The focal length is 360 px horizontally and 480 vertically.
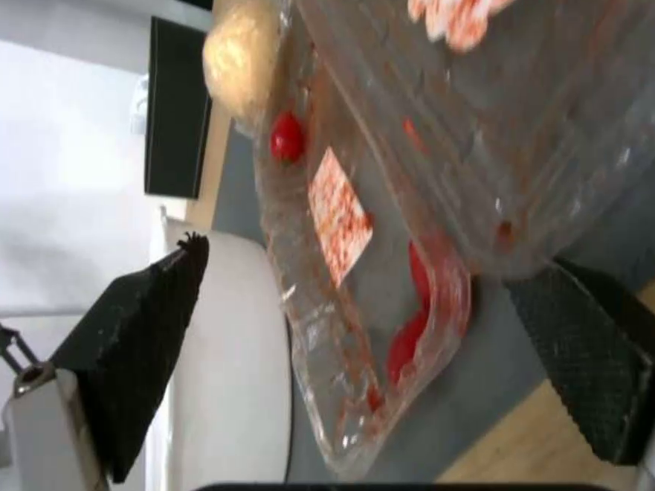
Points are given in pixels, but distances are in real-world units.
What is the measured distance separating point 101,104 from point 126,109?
0.135 ft

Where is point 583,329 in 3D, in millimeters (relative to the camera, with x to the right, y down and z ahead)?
(61, 15, 85)

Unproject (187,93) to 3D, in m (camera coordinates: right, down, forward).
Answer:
(-0.224, -0.183, 0.586)

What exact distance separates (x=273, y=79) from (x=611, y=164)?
24.0 centimetres

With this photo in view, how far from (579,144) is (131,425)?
12.8cm

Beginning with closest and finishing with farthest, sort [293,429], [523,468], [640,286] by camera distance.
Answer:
[640,286]
[523,468]
[293,429]

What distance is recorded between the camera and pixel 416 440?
6.52 inches

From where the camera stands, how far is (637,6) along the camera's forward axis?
0.301 feet

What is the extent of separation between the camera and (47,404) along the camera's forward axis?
63 mm

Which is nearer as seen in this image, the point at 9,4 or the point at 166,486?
the point at 166,486

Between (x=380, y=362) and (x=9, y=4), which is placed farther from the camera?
(x=9, y=4)

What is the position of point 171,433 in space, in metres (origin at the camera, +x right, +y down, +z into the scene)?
(-0.089, 0.080, 0.207)

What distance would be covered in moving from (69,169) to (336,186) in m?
0.74

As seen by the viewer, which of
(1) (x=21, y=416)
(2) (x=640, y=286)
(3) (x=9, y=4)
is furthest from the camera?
(3) (x=9, y=4)

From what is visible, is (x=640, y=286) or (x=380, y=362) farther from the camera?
(x=380, y=362)

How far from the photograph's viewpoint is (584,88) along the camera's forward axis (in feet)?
0.33

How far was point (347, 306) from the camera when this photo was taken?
0.19 m

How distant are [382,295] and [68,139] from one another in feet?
2.48

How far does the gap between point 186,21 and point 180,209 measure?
1.095 ft

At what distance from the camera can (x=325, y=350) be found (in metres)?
0.18

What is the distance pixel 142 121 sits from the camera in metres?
0.65

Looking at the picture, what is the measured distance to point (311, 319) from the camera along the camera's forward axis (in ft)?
0.62

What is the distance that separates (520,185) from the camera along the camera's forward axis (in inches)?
4.60
